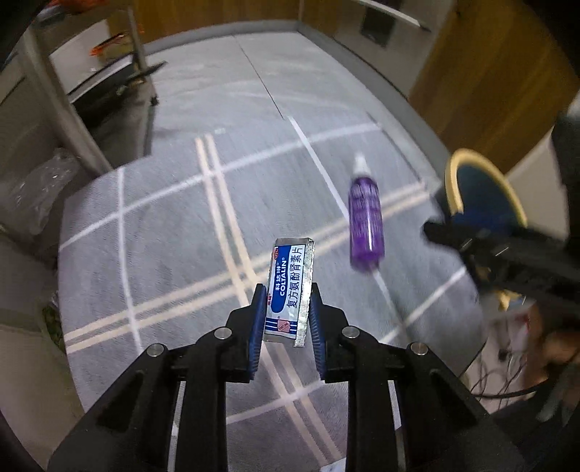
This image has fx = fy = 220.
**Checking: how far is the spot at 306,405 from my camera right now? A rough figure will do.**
Approximately 16 centimetres.

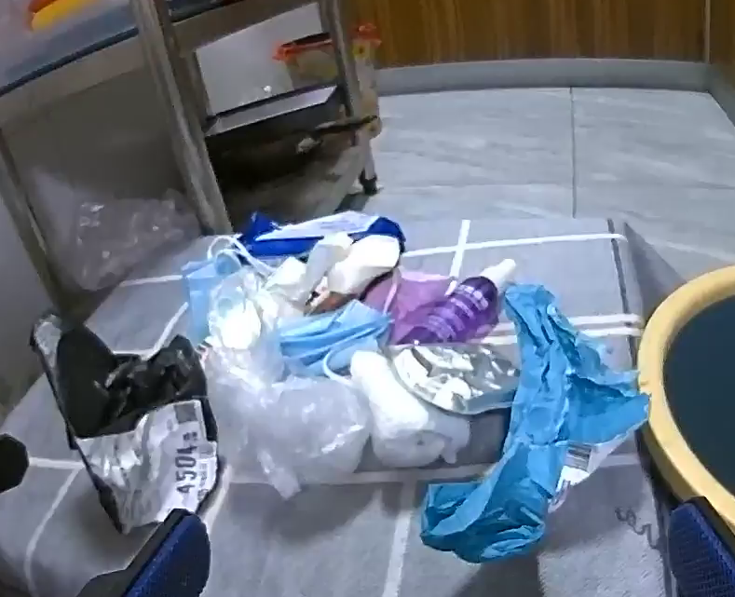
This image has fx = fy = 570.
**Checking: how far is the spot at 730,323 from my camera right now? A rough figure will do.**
Approximately 34 centimetres.

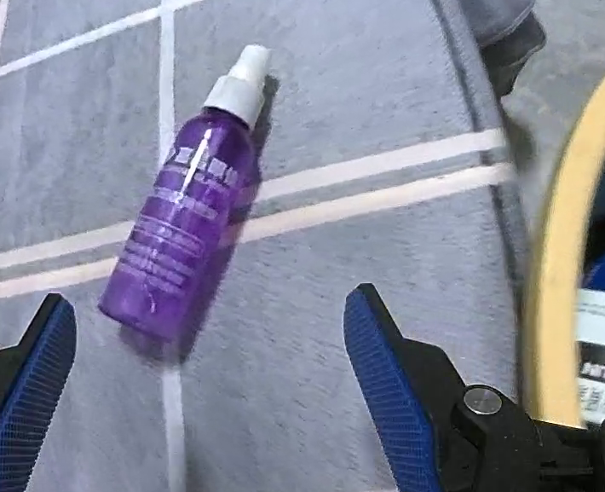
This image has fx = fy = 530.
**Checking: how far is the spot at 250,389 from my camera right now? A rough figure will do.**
Approximately 19 centimetres.

